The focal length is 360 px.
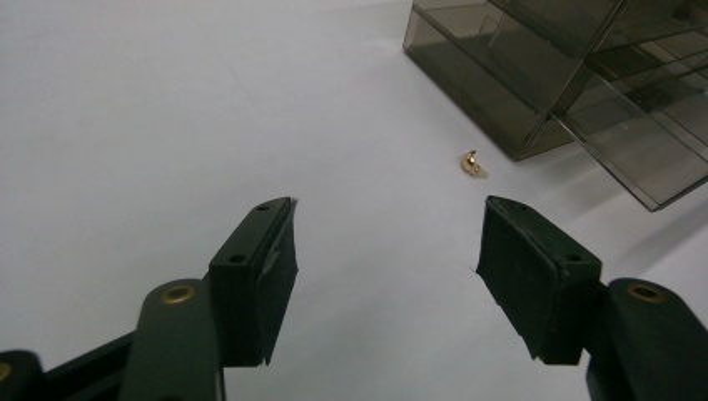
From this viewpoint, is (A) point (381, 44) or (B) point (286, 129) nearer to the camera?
(B) point (286, 129)

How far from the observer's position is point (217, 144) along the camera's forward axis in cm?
19.8

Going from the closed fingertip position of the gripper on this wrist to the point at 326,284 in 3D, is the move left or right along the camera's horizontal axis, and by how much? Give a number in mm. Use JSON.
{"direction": "left", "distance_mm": 22}

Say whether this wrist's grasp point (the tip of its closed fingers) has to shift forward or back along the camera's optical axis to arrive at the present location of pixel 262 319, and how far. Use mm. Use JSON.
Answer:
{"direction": "back", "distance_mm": 41}

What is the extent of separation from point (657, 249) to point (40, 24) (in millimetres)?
400

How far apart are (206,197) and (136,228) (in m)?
0.033

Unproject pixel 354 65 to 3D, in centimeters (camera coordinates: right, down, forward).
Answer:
(0.0, -9.7, 26.1)

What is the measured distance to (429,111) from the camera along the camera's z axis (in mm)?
241

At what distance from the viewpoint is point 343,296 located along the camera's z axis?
0.510 feet

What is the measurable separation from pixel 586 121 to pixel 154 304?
0.202 meters

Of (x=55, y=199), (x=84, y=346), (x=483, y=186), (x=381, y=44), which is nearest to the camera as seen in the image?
(x=84, y=346)

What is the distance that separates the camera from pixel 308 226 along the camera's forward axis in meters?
0.174

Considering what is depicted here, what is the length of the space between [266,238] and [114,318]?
0.101 meters

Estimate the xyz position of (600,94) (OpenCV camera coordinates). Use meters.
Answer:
(0.119, -0.051, 0.174)

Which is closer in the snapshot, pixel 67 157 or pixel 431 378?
pixel 431 378

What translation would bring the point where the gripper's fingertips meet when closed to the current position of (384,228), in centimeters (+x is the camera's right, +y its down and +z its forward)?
(0.6, 0.6, 6.6)

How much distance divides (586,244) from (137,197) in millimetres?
228

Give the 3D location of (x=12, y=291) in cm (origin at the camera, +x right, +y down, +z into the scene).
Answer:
(-13.2, 3.5, 13.9)

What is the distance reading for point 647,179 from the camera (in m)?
0.164

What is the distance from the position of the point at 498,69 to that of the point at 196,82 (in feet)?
0.603

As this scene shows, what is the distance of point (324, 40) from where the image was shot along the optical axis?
0.275 m

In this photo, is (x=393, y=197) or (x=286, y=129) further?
(x=286, y=129)

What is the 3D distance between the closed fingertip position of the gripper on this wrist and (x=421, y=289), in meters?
0.062

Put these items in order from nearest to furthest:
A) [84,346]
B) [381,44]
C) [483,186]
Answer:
[84,346] < [483,186] < [381,44]

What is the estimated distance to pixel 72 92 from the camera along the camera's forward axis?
0.206m

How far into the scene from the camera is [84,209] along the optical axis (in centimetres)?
16.4

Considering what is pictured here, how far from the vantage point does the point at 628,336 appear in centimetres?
5.6
